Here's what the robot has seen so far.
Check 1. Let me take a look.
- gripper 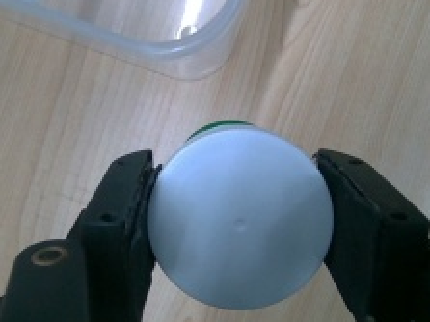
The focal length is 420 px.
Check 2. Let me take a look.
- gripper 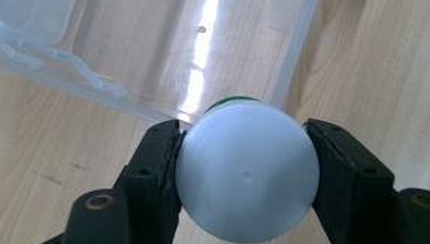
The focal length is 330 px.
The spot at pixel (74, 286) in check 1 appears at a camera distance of 6.1 cm.
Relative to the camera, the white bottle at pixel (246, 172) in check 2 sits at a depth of 8.6 cm.
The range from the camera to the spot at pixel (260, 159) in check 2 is 8.7 cm.
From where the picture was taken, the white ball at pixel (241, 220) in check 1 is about 8.6 cm away.
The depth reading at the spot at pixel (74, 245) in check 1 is 7.1 cm.
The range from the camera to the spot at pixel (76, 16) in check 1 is 26.7 cm.
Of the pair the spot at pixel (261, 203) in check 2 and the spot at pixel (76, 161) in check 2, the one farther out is the spot at pixel (76, 161) in check 2.
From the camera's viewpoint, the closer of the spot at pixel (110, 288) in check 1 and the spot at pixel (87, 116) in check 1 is the spot at pixel (110, 288) in check 1.
